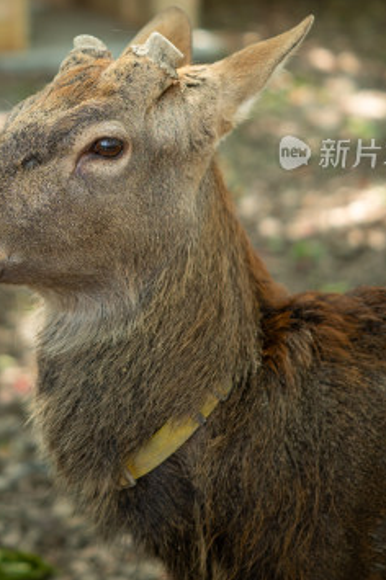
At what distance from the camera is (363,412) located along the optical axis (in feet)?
9.93

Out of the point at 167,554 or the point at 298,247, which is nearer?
the point at 167,554

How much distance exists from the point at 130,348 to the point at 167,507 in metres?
0.39

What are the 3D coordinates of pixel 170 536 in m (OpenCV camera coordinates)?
(-0.06, 0.60, 2.99)

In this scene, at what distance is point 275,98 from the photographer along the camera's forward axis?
1018 cm

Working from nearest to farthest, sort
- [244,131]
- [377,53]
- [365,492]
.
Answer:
[365,492] → [244,131] → [377,53]

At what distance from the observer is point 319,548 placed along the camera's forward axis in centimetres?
292

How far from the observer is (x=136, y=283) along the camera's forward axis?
3032 mm

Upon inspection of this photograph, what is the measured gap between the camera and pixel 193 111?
306cm

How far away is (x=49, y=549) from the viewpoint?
4.88 meters

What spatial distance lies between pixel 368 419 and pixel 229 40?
387 inches

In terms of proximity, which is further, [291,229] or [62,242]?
[291,229]

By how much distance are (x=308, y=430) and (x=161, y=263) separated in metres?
0.54

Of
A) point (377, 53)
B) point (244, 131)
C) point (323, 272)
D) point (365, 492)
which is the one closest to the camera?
point (365, 492)

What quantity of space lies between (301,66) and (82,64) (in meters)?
8.36

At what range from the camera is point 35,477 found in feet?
17.3

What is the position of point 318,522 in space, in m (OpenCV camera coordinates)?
(0.29, 0.54, 2.94)

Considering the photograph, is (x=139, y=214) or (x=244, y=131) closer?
(x=139, y=214)

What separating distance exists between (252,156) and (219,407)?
6.04m

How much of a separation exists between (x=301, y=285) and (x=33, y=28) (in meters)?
7.24

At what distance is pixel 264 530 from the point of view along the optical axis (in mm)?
2954

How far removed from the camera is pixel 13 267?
117 inches

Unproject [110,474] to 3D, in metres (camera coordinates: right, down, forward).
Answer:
(-0.20, 0.45, 2.99)
